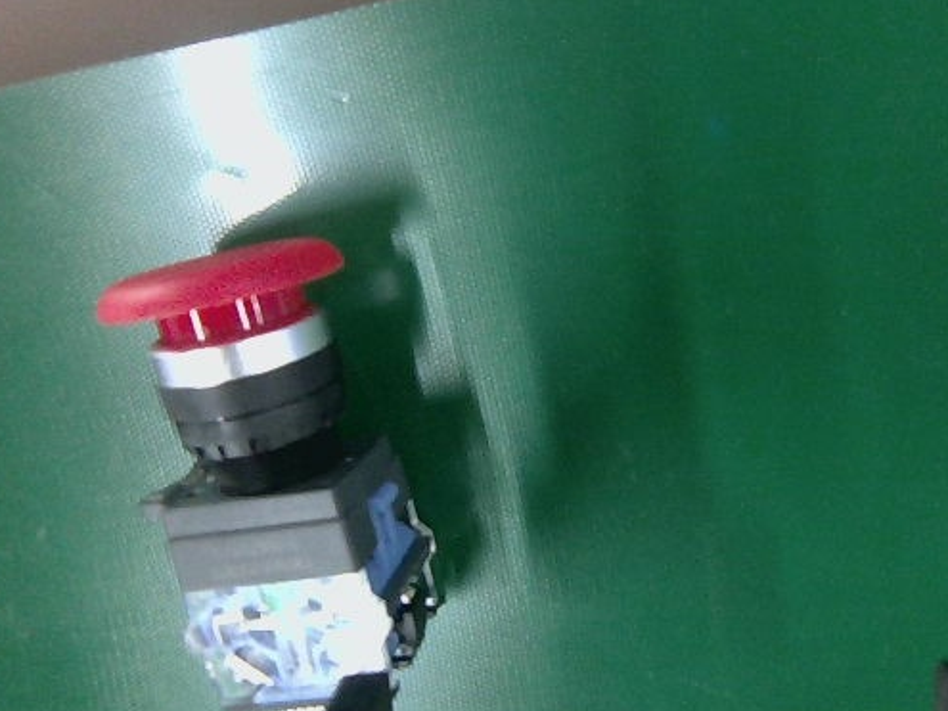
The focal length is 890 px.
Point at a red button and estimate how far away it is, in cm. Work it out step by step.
Location: (219, 298)
Opposite edges: (118, 323), (337, 268)
Apparent span = √((337 − 118)² + (323 − 268)²) = 226 px
Actual span ≈ 3.5 cm
Distance = focal length × actual span ÷ apparent span = 890 × 3.5 ÷ 226 = 13.8 cm
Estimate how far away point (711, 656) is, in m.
0.17
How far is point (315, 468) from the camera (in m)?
0.15
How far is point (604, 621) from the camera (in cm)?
17.1
